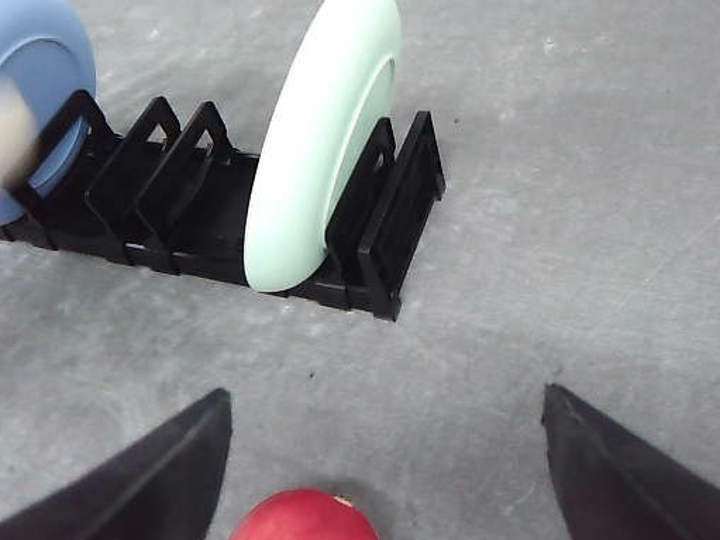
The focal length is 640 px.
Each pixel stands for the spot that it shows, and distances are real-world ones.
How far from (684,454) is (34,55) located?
1.615 ft

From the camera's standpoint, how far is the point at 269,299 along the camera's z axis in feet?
1.513

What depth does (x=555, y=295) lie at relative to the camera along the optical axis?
1.336ft

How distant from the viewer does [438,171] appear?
1.527 feet

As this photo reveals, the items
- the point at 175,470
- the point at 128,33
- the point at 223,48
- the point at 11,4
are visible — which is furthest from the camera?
the point at 128,33

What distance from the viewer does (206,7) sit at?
0.708m

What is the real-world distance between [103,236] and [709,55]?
493 millimetres

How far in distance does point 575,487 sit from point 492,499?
0.260 m

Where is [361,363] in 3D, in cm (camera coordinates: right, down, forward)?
(0.1, 6.0, 41.5)

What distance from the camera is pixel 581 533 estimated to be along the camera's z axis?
0.105 m

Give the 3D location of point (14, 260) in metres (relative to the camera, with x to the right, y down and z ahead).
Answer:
(-0.288, -0.009, 0.547)

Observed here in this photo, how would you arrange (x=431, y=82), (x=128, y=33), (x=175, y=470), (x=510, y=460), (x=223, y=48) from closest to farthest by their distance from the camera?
1. (x=175, y=470)
2. (x=510, y=460)
3. (x=431, y=82)
4. (x=223, y=48)
5. (x=128, y=33)

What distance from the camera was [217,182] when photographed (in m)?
0.528

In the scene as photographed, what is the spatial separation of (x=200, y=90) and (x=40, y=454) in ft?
1.170

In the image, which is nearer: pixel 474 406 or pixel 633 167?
pixel 474 406

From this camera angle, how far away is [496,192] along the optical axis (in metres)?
0.466

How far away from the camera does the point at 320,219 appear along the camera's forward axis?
0.347m

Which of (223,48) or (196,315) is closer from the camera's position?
(196,315)

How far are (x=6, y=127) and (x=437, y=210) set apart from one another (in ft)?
1.039

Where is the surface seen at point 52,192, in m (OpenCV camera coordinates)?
(-0.254, -0.065, 0.541)

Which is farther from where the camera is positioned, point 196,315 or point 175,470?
point 196,315

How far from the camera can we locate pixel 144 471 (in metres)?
0.092

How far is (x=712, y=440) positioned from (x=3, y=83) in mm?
496
